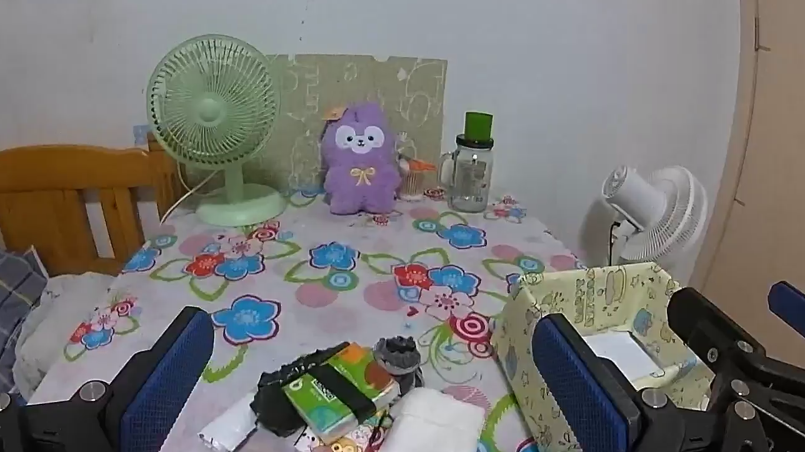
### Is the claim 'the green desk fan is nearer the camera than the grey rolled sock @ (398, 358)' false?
yes

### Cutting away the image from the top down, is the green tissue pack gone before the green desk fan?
no

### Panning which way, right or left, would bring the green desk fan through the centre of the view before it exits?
left

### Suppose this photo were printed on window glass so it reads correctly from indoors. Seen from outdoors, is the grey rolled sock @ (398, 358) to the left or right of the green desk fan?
left

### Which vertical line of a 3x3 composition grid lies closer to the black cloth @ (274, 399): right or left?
left

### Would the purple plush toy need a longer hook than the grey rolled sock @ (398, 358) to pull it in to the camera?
yes

